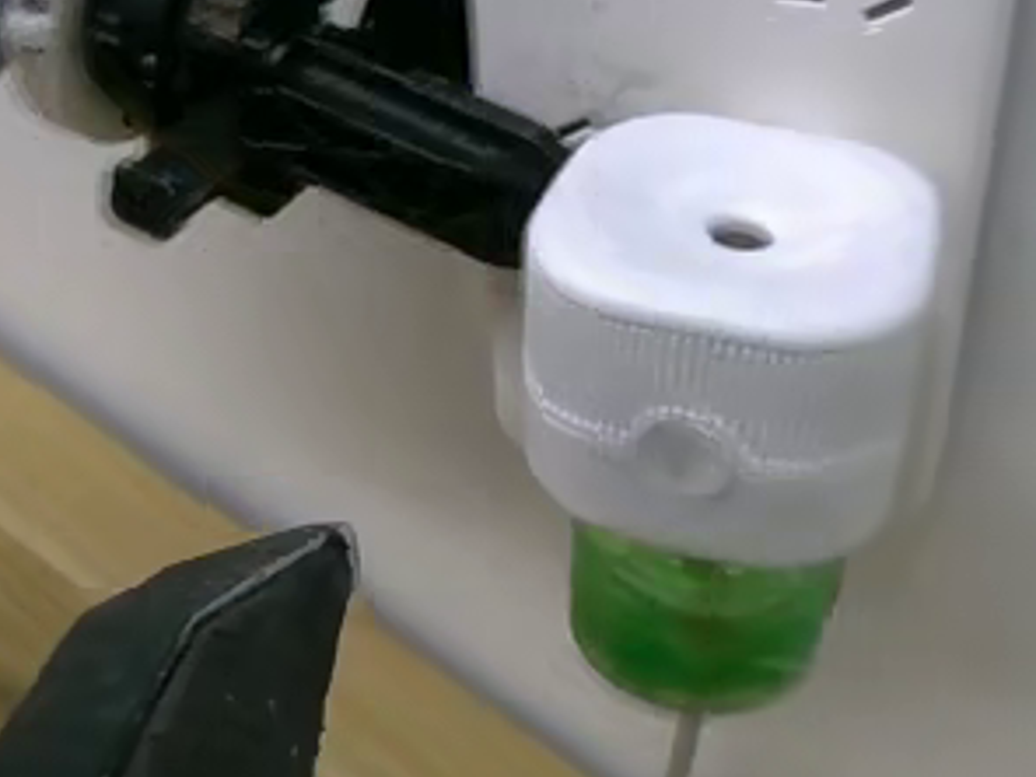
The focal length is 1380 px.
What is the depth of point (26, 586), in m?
0.463
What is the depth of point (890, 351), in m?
0.186
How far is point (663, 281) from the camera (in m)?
0.183
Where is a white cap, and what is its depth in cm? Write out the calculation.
Pixel: (729, 278)
Edges: (525, 311), (917, 367)
Size in pixels = √((917 - 525)² + (367 - 311)²) = 396 px
Real size ≈ 5.5 cm
Depth = focal length · real size / size in pixels = 1380 · 5.5 / 396 = 19.2 cm
